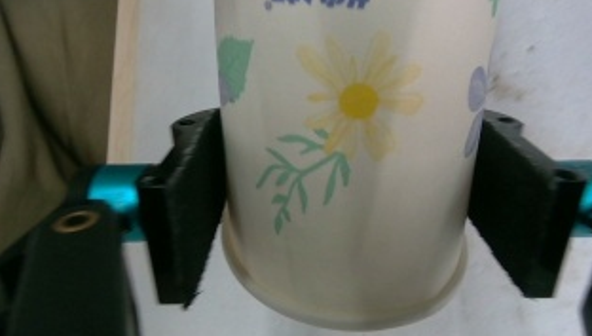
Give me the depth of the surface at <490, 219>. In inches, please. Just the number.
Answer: 3.7
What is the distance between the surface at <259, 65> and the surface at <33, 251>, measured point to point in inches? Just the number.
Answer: 1.9
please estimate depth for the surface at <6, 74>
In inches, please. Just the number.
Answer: 11.4
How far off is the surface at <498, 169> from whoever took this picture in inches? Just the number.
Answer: 3.5
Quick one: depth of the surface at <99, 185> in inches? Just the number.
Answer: 3.1
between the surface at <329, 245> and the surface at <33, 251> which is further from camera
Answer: surface at <329, 245>
